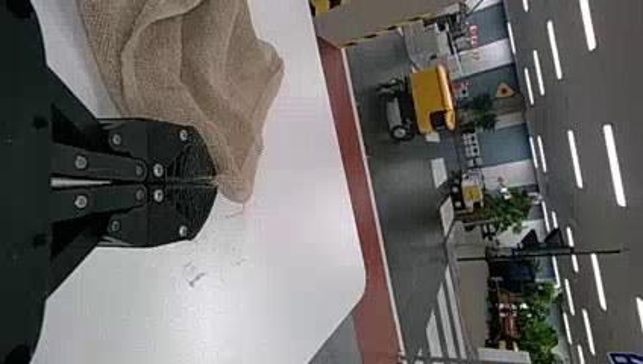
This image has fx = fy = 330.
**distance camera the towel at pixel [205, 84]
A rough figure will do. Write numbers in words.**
thirty centimetres

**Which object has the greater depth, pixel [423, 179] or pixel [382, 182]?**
pixel [423, 179]

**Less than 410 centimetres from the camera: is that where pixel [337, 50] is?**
yes

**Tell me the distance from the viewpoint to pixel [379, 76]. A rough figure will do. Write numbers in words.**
four hundred fifteen centimetres

